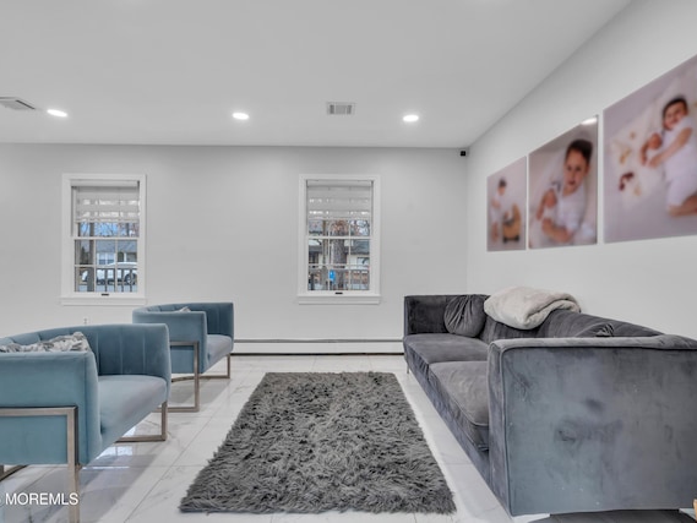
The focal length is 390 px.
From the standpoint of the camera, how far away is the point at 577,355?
64.0 inches

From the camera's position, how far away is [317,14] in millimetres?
2336

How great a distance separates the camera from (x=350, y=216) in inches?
200

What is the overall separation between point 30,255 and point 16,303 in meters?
0.62

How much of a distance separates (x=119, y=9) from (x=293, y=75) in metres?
1.22

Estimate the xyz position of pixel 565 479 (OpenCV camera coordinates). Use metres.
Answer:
(0.89, 0.89, 1.59)

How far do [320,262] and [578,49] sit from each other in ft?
11.3

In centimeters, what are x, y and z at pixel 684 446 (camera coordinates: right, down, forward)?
(139, 77, 161)

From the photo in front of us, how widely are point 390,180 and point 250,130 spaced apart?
5.93 ft

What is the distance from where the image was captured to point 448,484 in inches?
81.1

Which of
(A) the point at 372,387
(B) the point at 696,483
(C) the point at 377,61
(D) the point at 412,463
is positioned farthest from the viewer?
(A) the point at 372,387

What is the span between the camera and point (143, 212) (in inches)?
191

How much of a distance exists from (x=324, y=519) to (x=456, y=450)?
1.02 meters

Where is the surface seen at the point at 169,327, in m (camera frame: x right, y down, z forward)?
(-1.45, 0.54, 3.15)

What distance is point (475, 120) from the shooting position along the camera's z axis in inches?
159

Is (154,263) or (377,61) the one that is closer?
(377,61)

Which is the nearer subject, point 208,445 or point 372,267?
point 208,445

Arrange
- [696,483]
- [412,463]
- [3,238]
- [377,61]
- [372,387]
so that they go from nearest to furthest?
[696,483], [412,463], [377,61], [372,387], [3,238]

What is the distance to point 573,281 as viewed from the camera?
2.70 m

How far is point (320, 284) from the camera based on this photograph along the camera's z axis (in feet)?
16.7

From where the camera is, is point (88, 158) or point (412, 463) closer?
point (412, 463)

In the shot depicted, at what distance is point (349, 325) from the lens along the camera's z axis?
4953 mm

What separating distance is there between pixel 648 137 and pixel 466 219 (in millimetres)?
2996
